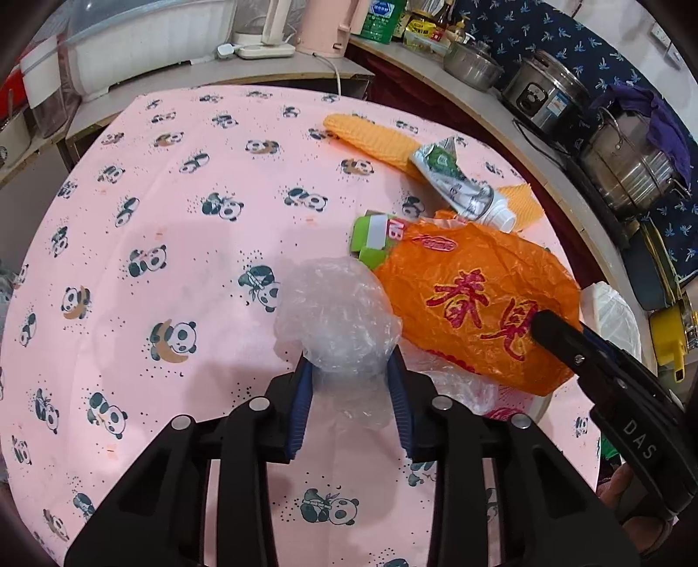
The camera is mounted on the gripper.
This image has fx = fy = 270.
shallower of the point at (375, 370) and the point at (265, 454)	the point at (265, 454)
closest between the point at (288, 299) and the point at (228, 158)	the point at (288, 299)
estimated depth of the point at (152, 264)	159 mm
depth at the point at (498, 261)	139 mm
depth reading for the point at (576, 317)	111 mm
